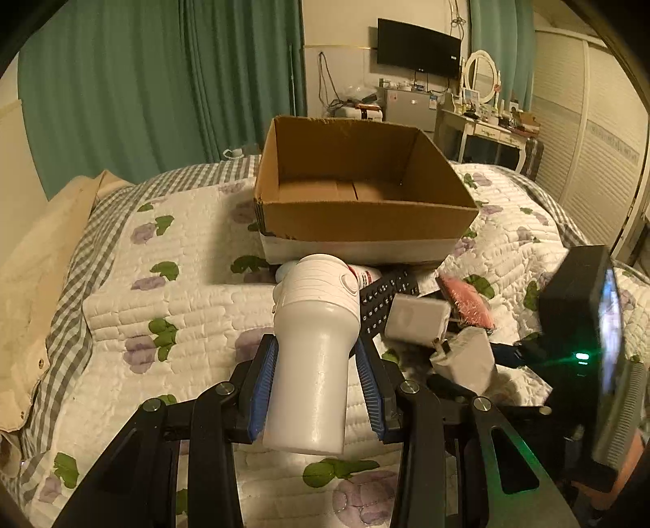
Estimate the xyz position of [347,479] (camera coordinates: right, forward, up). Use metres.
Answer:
(0.019, 0.114, -0.123)

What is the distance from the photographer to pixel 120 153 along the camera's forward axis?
2.679 feet

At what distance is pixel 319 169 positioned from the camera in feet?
1.148

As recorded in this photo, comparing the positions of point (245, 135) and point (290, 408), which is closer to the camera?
point (290, 408)

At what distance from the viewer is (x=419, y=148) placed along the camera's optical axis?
310 mm

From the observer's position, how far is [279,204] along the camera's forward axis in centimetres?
18.2

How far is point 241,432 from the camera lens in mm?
59

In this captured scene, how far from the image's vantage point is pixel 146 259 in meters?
0.268

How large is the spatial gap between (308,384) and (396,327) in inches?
5.56

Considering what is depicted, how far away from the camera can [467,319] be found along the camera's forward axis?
190 mm

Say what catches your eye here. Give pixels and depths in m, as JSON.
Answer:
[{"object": "white bottle", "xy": [315, 345], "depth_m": 0.094}, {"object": "box", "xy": [365, 219], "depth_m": 0.197}]

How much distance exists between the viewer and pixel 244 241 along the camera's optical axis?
296 millimetres

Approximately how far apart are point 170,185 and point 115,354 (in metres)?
0.334

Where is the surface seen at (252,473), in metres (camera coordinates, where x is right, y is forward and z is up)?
(-0.040, 0.120, -0.125)

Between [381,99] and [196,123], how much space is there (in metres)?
1.435

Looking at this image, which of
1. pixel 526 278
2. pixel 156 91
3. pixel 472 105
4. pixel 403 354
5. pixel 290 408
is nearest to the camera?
pixel 290 408

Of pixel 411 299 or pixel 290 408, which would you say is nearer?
pixel 290 408

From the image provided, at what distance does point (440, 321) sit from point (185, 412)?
7.37 inches
